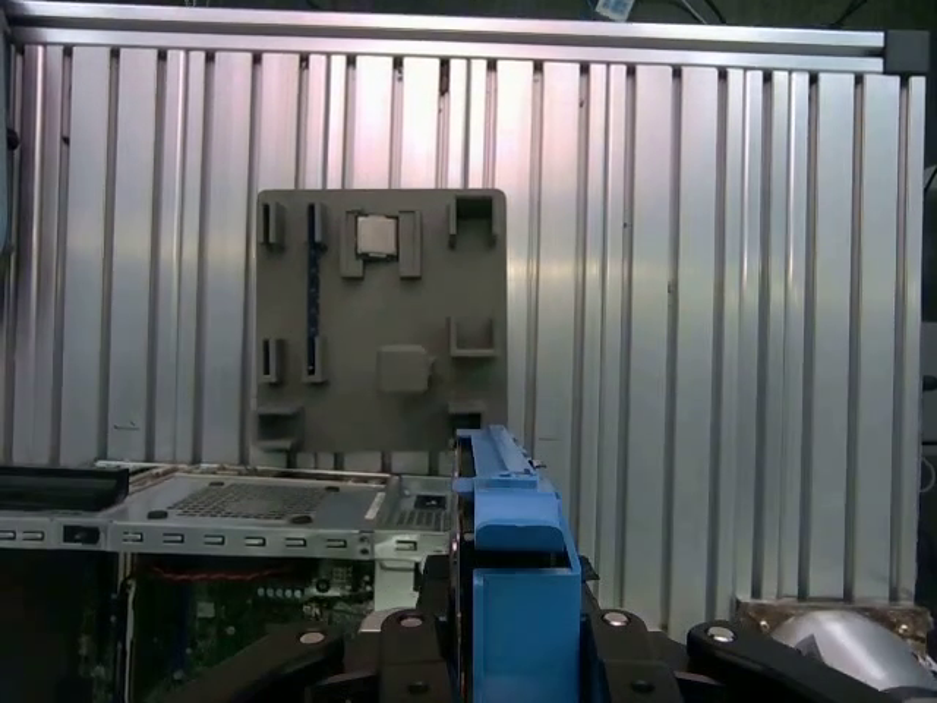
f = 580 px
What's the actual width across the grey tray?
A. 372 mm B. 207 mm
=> B
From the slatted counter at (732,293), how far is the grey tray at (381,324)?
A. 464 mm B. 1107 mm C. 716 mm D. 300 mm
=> D
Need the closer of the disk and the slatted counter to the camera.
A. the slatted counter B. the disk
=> B
